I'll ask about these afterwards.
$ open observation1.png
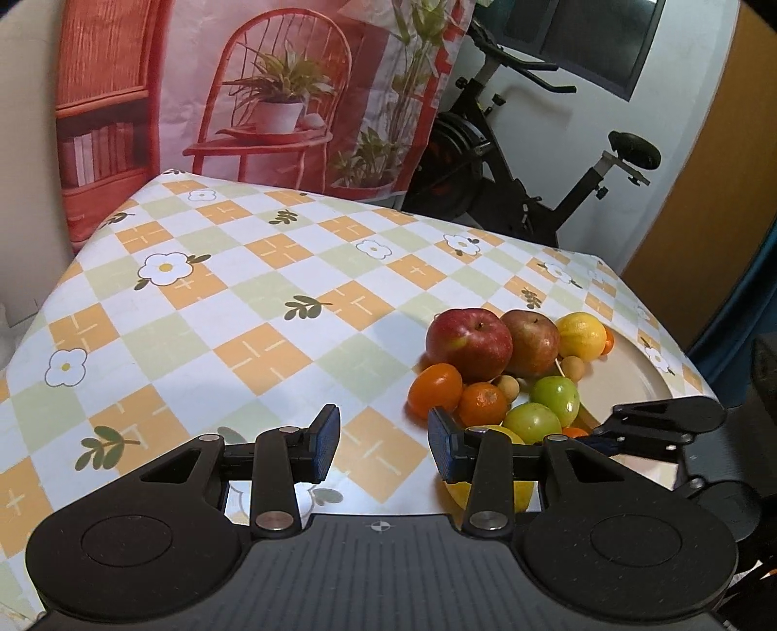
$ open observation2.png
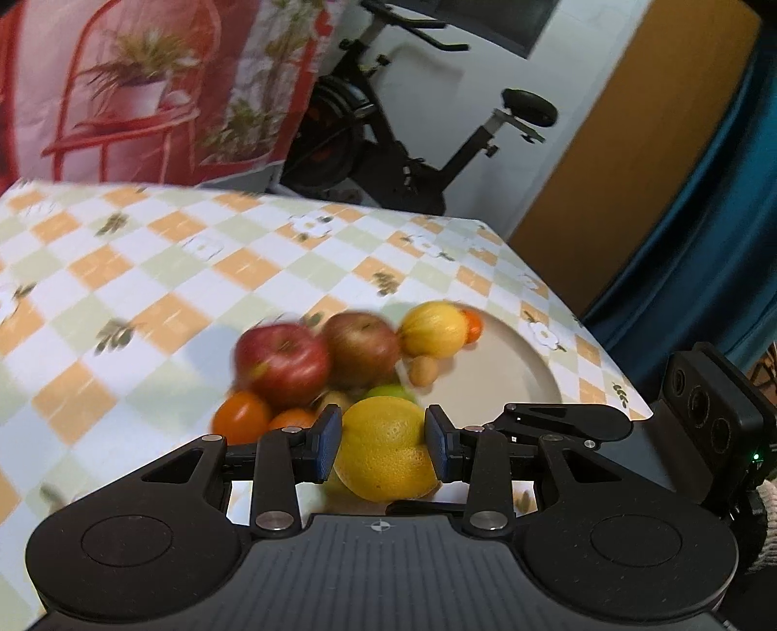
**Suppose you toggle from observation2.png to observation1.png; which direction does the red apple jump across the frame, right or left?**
right

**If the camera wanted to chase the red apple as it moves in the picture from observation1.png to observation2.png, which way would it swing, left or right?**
left

